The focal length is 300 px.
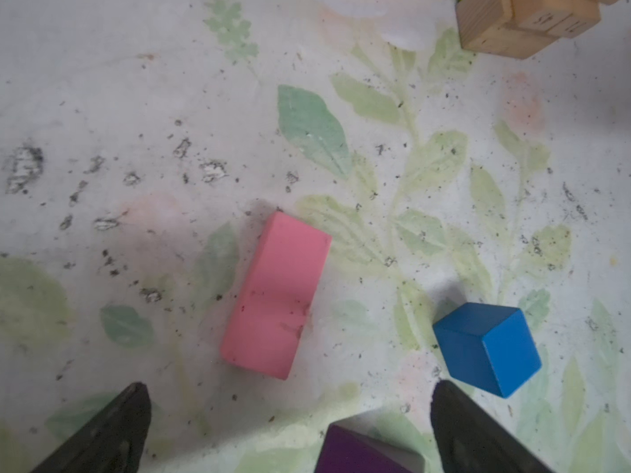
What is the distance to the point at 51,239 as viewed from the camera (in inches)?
4.19

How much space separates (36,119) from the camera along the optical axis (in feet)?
0.353

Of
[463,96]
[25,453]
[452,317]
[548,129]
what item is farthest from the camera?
[548,129]

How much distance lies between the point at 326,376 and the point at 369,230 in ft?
0.234

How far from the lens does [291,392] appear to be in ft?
0.450

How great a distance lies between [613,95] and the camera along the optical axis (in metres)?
0.261

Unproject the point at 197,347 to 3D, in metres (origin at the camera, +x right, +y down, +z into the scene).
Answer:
(-0.050, 0.044, 0.123)

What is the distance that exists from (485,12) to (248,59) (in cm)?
14.7

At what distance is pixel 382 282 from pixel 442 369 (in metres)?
0.057

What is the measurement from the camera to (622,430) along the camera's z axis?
22.2 cm

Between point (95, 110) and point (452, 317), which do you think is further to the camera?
point (452, 317)

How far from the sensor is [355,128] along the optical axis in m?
0.163

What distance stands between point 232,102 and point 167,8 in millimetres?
49

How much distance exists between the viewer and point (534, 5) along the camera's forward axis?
0.167 metres

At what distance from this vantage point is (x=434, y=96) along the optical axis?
187 mm

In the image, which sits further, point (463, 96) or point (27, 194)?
point (463, 96)

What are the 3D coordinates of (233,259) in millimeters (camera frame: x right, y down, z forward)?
(-37, 10, 132)

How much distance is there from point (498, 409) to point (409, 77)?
188 millimetres

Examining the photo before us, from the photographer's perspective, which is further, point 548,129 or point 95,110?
point 548,129

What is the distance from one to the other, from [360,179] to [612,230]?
213mm

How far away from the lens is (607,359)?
0.224 m

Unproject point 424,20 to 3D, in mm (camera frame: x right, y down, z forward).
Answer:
(67, -126, 191)

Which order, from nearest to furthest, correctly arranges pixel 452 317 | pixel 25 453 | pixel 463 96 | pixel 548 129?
pixel 25 453 < pixel 452 317 < pixel 463 96 < pixel 548 129
